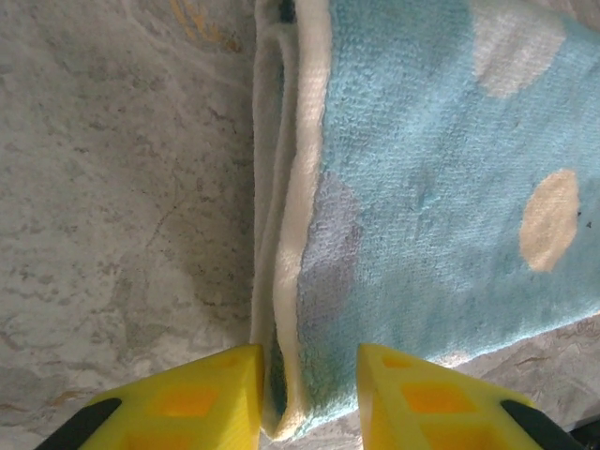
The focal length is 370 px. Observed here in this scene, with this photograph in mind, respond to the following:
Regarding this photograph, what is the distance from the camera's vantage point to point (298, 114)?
0.07 meters

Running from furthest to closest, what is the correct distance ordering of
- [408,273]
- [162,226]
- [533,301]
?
[533,301], [408,273], [162,226]

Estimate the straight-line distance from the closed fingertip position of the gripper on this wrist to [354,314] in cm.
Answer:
1.8

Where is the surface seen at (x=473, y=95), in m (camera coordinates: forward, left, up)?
(0.098, -0.046, 0.035)

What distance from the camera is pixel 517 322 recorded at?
148 millimetres

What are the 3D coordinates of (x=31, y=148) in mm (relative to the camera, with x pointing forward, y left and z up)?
(73, 55, 15)

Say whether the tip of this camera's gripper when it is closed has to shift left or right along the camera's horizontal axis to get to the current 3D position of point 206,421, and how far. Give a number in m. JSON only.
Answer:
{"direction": "left", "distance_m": 0.017}

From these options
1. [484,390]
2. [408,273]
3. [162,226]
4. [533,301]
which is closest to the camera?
[484,390]

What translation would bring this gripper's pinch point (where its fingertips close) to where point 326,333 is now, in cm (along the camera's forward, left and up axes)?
(0.2, -0.4, 0.7)

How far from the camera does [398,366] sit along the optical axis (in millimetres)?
77

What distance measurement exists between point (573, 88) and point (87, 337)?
164 mm

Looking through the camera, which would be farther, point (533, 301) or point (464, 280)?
point (533, 301)

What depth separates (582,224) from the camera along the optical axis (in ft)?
0.55

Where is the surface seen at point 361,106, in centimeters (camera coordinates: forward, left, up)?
(7.9, -1.2, 2.6)

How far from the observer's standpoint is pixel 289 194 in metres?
0.08

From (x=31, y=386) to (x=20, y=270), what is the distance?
30 millimetres

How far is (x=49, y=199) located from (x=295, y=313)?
2.33 inches

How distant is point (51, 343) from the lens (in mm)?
85

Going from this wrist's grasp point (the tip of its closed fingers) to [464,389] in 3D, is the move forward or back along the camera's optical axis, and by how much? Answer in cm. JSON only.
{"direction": "back", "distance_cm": 2.6}

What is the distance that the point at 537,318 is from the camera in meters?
0.15

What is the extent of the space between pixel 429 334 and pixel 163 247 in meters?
0.09

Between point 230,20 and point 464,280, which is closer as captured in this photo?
point 230,20

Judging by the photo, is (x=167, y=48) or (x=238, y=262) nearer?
(x=167, y=48)

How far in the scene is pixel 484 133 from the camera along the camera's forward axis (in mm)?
108

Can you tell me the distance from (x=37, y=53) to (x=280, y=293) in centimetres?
6.8

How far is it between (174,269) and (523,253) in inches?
5.14

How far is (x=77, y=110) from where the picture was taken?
0.246 ft
